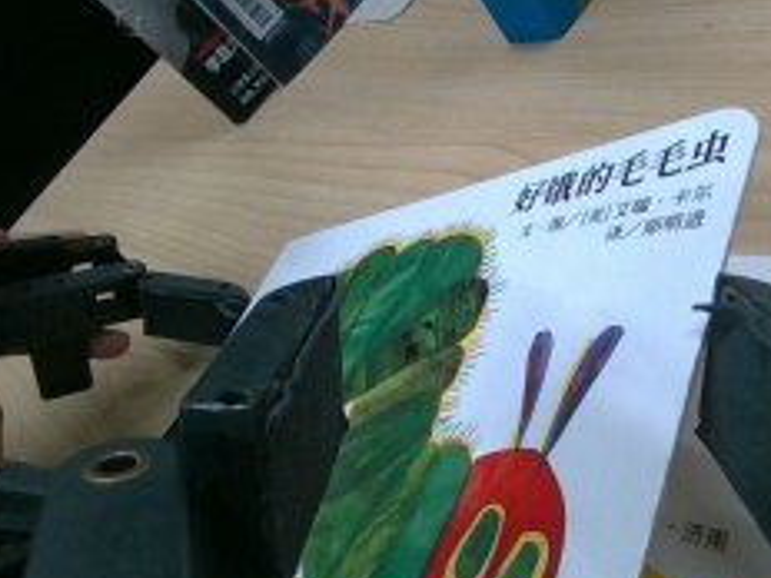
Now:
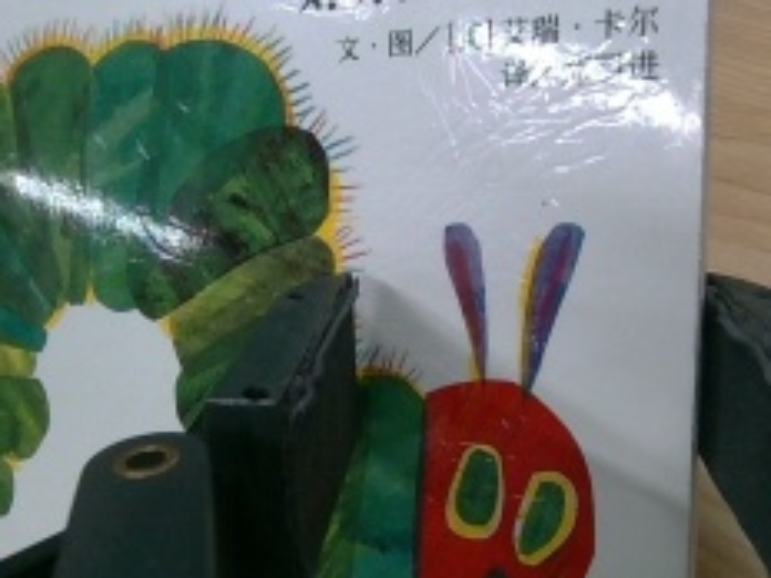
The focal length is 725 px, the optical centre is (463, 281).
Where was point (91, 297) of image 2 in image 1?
hidden
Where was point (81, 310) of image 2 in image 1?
hidden
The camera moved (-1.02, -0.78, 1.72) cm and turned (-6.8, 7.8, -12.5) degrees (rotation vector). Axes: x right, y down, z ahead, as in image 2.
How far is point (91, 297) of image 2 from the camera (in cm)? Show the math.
Same point in image 1: hidden, so can't triangulate
Estimated depth ≈ 11.3 cm
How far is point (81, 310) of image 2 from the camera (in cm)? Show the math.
Same point in image 1: hidden, so can't triangulate
Estimated depth ≈ 11.4 cm
